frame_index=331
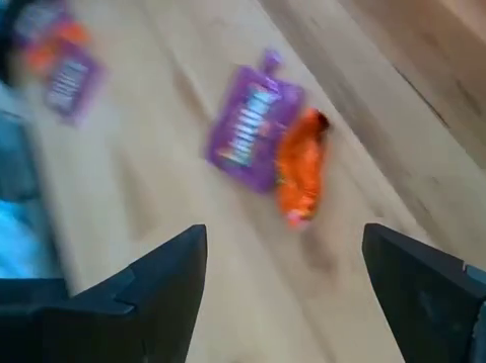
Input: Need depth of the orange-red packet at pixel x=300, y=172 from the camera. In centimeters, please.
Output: approx. 21.9 centimeters
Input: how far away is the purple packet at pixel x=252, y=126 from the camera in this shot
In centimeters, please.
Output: approx. 25.2 centimeters
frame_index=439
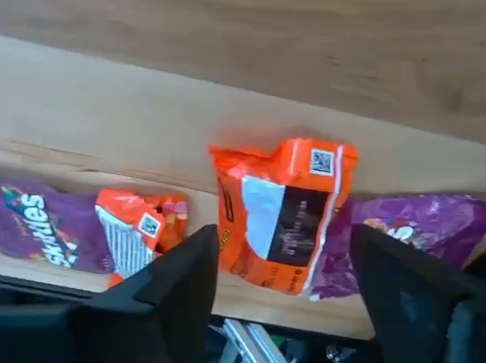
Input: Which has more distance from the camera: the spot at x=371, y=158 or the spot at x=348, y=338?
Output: the spot at x=348, y=338
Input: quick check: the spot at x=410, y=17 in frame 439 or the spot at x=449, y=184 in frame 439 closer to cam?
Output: the spot at x=410, y=17 in frame 439
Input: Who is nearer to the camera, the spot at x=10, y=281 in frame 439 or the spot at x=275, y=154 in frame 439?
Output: the spot at x=275, y=154 in frame 439
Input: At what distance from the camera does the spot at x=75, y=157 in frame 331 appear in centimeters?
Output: approx. 37.3 centimeters
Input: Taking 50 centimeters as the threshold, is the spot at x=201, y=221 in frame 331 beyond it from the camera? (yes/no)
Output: no
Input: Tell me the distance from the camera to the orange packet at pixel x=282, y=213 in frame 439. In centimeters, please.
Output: approx. 11.2 centimeters
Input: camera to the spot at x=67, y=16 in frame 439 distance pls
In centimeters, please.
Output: approx. 9.5 centimeters
